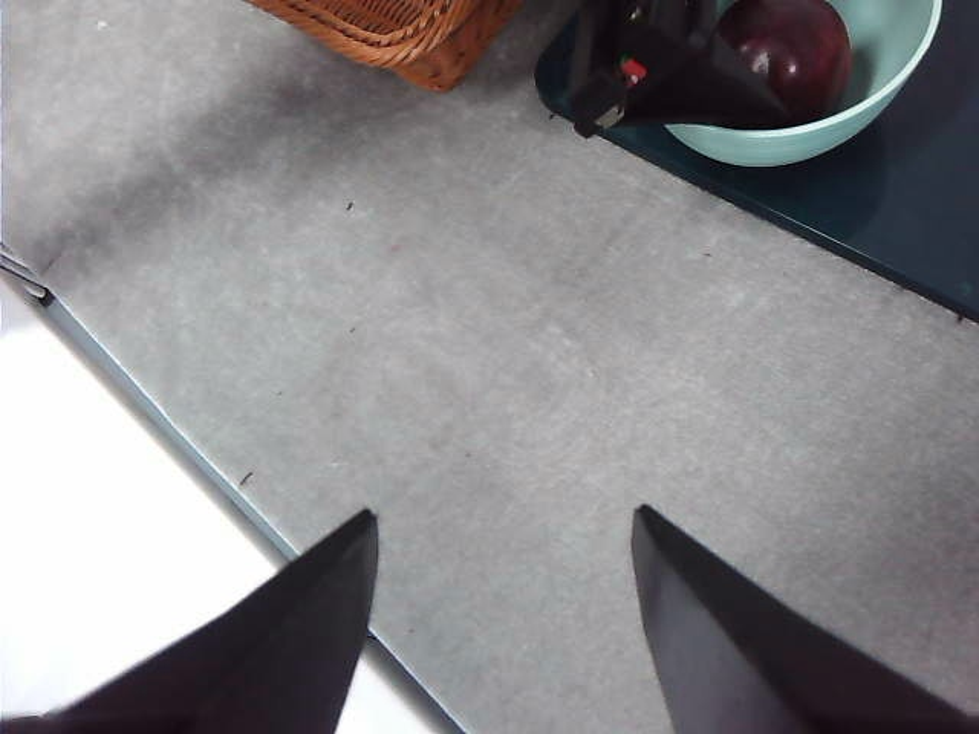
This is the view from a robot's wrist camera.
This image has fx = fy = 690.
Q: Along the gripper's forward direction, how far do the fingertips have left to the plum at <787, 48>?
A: 19.3 centimetres.
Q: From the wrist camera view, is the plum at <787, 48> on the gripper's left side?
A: No.
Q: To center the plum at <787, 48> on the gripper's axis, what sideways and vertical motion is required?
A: Right by 11.1 centimetres, then up by 9.0 centimetres.
